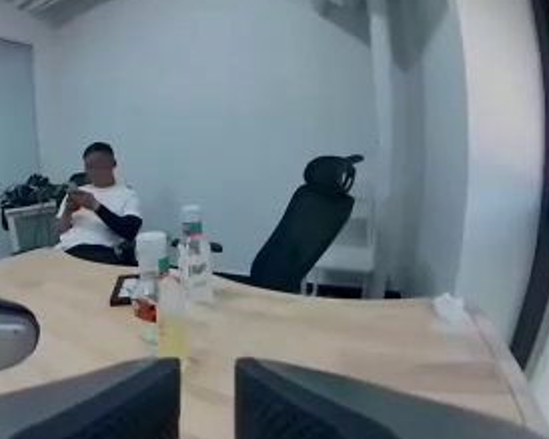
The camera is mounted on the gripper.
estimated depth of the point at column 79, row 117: 7.7 ft.
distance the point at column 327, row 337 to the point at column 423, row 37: 4.9 ft.
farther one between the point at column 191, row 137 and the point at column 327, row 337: The point at column 191, row 137.
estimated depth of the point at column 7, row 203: 5.5 ft.
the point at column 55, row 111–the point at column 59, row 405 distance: 11.0 ft.
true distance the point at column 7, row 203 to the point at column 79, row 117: 3.7 ft.
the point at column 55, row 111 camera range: 7.8 ft.
